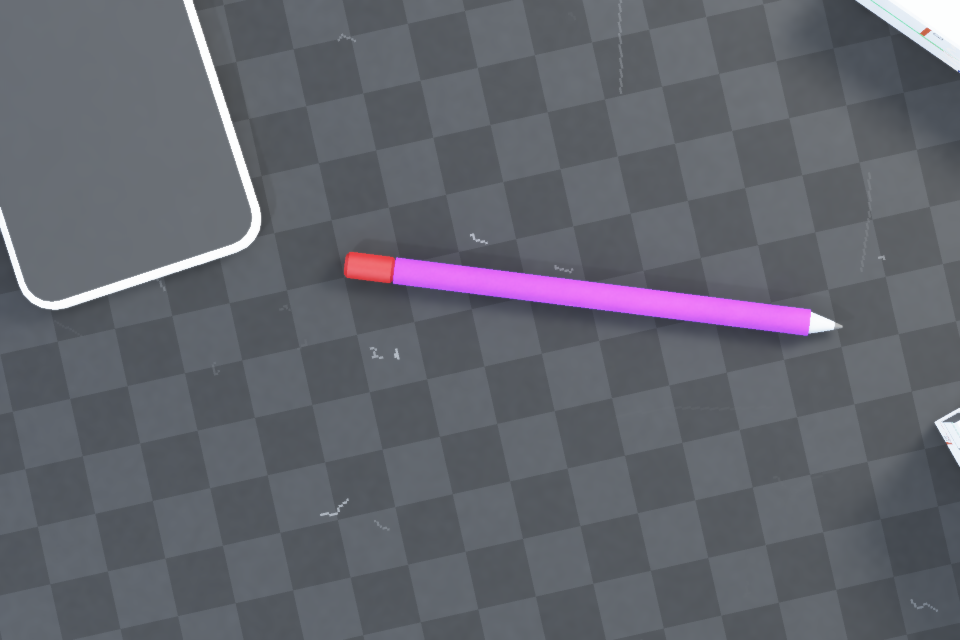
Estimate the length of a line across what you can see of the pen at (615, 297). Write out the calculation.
Real size: about 14.6 cm
Edge pixels: (345, 264), (841, 326)
Size in the image = sqrt((841 - 345)^2 + (326 - 264)^2) = 500 px
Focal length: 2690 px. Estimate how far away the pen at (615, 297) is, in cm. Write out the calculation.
Distance = focal length * real size / size in the image = 2690 * 14.6 / 500 = 78.5 cm
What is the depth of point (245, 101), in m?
0.793
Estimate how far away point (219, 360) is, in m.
0.791
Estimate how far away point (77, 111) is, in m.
0.785
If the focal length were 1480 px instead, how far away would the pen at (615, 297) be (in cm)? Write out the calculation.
Distance = focal length * real size / size in the image = 1480 * 14.6 / 500 = 43.2 cm
